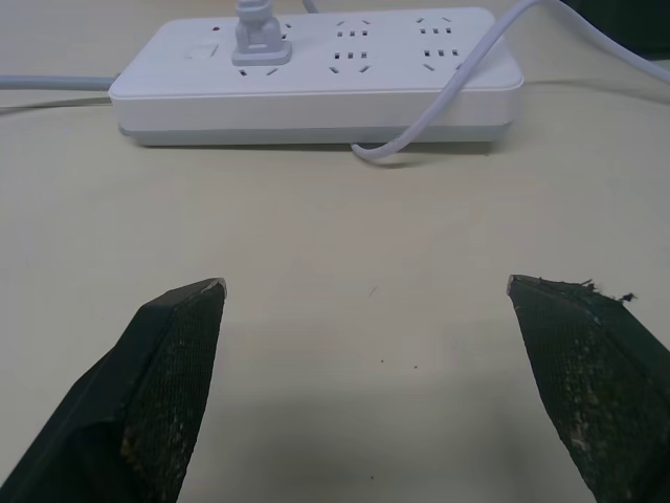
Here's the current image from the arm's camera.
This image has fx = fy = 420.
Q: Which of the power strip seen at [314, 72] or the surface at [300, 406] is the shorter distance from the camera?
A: The surface at [300, 406]
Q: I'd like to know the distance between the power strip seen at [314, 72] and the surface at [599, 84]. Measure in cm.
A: 16.5 cm
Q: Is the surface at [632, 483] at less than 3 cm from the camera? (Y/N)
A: N
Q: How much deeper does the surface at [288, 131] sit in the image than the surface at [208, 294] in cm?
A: 10.6 cm
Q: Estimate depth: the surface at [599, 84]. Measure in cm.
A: 23.2 cm
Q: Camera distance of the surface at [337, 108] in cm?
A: 18.6 cm
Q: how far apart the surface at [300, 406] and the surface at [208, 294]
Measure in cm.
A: 4.3 cm
